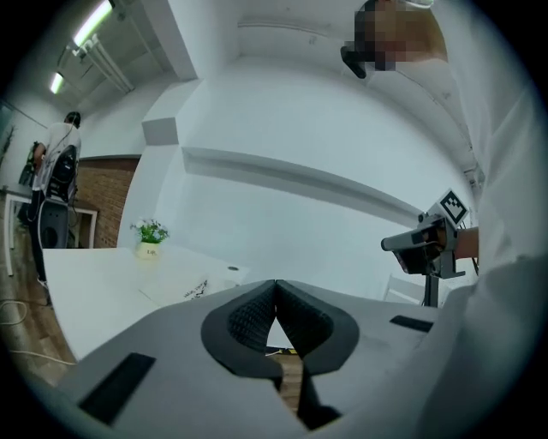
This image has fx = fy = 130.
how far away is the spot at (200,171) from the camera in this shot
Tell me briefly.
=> Looking through the camera, the spot at (200,171) is about 96.4 cm away.
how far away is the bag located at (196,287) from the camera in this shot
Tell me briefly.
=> Looking through the camera, the bag located at (196,287) is about 40.0 cm away.
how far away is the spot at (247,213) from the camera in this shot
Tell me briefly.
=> Looking through the camera, the spot at (247,213) is about 94.5 cm away.
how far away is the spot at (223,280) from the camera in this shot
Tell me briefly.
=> Looking through the camera, the spot at (223,280) is about 53.0 cm away.
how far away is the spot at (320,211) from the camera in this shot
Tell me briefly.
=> Looking through the camera, the spot at (320,211) is about 97.6 cm away.
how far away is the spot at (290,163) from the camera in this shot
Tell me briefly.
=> Looking through the camera, the spot at (290,163) is about 83.7 cm away.
